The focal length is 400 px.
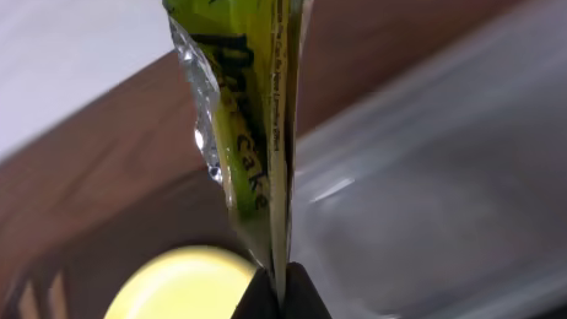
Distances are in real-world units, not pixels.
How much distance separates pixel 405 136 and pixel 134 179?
0.27 metres

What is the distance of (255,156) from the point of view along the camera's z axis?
0.307ft

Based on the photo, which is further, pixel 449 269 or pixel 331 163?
pixel 331 163

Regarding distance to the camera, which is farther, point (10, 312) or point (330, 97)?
point (10, 312)

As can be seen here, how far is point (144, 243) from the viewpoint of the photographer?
371 millimetres

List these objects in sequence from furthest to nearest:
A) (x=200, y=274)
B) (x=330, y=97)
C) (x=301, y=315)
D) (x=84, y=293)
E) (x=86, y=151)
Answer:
1. (x=86, y=151)
2. (x=84, y=293)
3. (x=330, y=97)
4. (x=200, y=274)
5. (x=301, y=315)

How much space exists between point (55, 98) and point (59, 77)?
0.03 m

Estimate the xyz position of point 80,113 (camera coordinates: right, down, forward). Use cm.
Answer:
(-23.5, -5.3, 45.3)

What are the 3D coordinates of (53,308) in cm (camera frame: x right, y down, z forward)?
(-22.7, 14.7, 38.6)

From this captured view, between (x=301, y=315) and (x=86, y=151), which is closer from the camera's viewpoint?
(x=301, y=315)

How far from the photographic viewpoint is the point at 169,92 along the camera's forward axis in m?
0.42

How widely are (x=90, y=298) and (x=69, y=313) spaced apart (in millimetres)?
28

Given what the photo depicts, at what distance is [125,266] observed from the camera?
0.37 metres

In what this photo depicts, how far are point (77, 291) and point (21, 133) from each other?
0.660 ft

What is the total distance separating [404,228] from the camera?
0.30 meters

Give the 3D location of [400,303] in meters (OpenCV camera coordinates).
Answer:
(0.083, 0.102, 0.284)

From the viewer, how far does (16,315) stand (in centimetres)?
39.8

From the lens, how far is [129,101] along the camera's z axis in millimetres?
432

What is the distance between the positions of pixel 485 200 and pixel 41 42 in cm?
39.9

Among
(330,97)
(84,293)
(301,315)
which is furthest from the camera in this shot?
(84,293)

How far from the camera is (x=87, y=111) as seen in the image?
1.477 ft

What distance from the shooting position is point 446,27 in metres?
0.34

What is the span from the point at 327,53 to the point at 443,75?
0.340 feet
